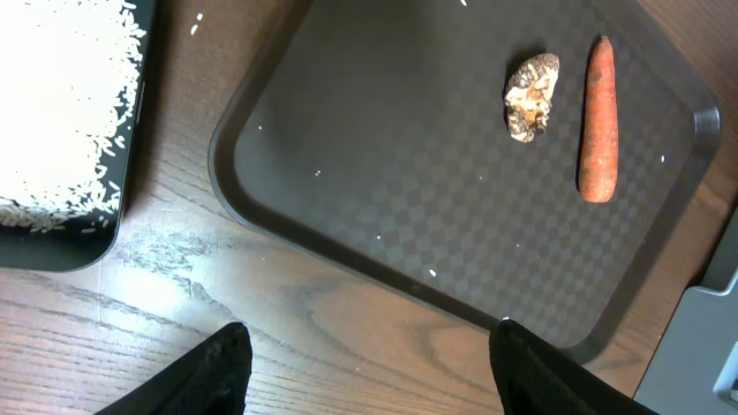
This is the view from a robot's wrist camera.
Between pixel (627,285) and pixel (501,88), the greater distance from the camera belongs to pixel (627,285).
The distance from the camera to pixel (499,319) is 34 cm.
In the comparison between pixel (266,355) and pixel (624,280), the closer to the camera is pixel (266,355).
The camera depth at pixel (510,146) is 31 cm.
The camera depth at pixel (243,211) is 25 cm.
Taking depth into account, pixel (624,280) and pixel (510,146) are 21 cm apart.
Pixel (627,285) and pixel (243,211) sit about 39 cm from each other.
